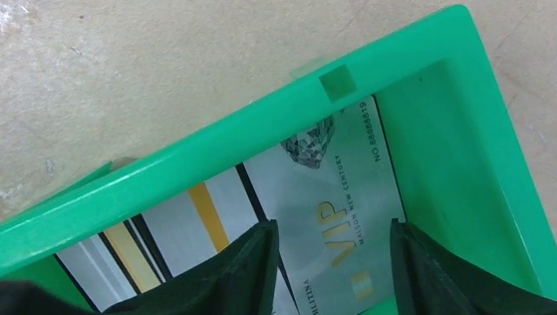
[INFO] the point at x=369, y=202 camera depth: 174 mm.
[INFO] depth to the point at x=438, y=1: 169 mm.
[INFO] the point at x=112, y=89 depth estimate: 173 mm.
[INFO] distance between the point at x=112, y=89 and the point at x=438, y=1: 135 mm.
